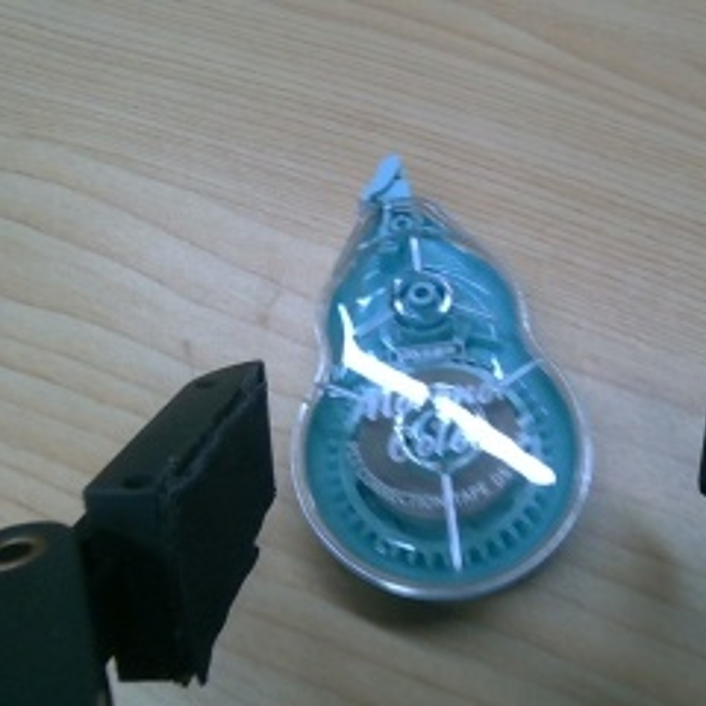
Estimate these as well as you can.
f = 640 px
the teal correction tape dispenser width: 5 cm
depth of the teal correction tape dispenser: 11 cm
the teal correction tape dispenser major axis length: 7 cm
